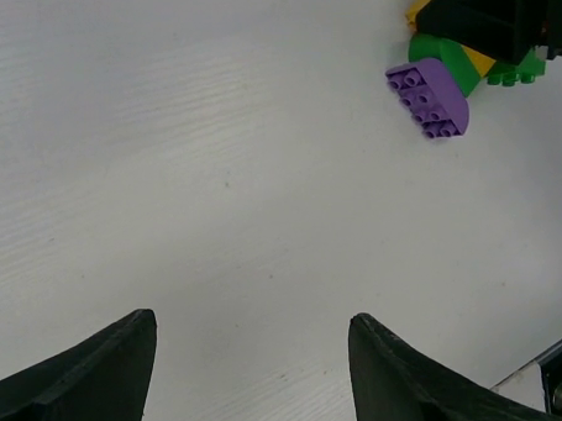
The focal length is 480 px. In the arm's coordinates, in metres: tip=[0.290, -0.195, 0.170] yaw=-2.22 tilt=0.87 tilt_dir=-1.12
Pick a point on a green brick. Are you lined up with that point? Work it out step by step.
Green brick: at (424, 46)
Going straight down, the gripper lands at: (137, 265)
Error right in the image ≈ 0.189 m
Error up in the image ≈ 0.141 m
Image right, in the arm's axes = (cos(yaw), sin(yaw)) = (cos(-2.22), sin(-2.22)) = (-0.605, -0.797)
Image up, in the arm's axes = (-sin(yaw), cos(yaw)) = (0.797, -0.605)
Move = error right × image right + error up × image up = 0.189 × (-0.605, -0.797) + 0.141 × (0.797, -0.605) = (-0.002, -0.236) m
Goal = tip + move = (0.290, -0.195) + (-0.002, -0.236) = (0.288, -0.431) m
Length of the move = √((-0.002)² + (-0.236)²) = 0.236 m
Lined up (within 0.02 m)? 0.236 ≥ 0.02, so no
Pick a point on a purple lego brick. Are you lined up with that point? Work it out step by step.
Purple lego brick: at (424, 83)
Going straight down, the gripper lands at: (137, 265)
Error right in the image ≈ 0.186 m
Error up in the image ≈ 0.116 m
Image right, in the arm's axes = (cos(yaw), sin(yaw)) = (cos(-2.22), sin(-2.22)) = (-0.605, -0.797)
Image up, in the arm's axes = (-sin(yaw), cos(yaw)) = (0.797, -0.605)
Move = error right × image right + error up × image up = 0.186 × (-0.605, -0.797) + 0.116 × (0.797, -0.605) = (-0.020, -0.218) m
Goal = tip + move = (0.290, -0.195) + (-0.020, -0.218) = (0.270, -0.413) m
Length of the move = √((-0.020)² + (-0.218)²) = 0.219 m
Lined up (within 0.02 m)? 0.219 ≥ 0.02, so no
